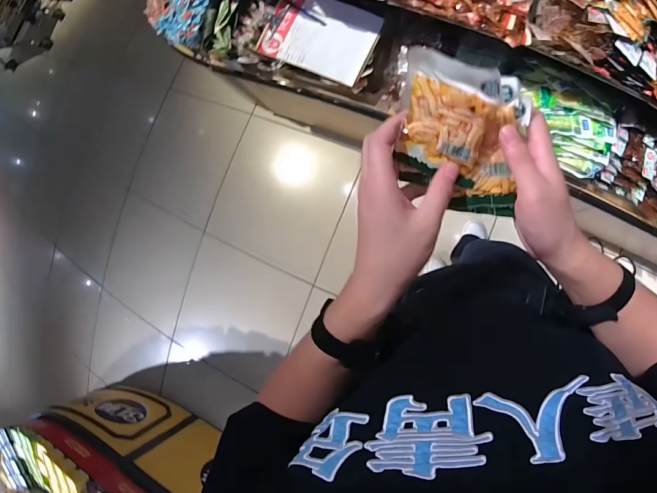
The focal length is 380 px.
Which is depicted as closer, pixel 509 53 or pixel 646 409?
pixel 646 409

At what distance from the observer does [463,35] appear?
2.627 feet

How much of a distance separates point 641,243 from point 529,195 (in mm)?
1556

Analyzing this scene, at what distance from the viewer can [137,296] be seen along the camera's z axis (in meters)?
1.756

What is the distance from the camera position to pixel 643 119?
25.16 inches

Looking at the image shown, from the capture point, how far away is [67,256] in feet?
5.991

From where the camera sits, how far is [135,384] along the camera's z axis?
1.756 metres

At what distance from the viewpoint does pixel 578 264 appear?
0.263 metres

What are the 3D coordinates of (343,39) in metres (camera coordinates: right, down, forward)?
(0.025, -0.521, 0.853)

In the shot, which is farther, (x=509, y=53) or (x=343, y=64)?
(x=343, y=64)

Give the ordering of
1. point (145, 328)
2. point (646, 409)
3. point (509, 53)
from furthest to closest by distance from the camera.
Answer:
point (145, 328), point (509, 53), point (646, 409)

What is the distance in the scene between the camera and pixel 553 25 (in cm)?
54.8

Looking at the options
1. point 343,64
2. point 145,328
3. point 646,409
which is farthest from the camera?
point 145,328

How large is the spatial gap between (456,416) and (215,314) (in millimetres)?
1624

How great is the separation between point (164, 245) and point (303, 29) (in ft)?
4.172

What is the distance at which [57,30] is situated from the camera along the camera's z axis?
1.906 m

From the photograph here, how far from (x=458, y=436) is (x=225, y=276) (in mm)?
1600

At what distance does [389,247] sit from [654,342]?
27.9 centimetres

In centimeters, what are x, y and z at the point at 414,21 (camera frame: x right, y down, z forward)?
(20.0, -55.9, 80.0)

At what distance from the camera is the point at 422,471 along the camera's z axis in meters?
0.199

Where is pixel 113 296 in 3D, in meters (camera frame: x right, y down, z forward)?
(-1.183, 0.286, 1.814)

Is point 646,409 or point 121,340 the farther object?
point 121,340

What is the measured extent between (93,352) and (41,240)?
2.448ft
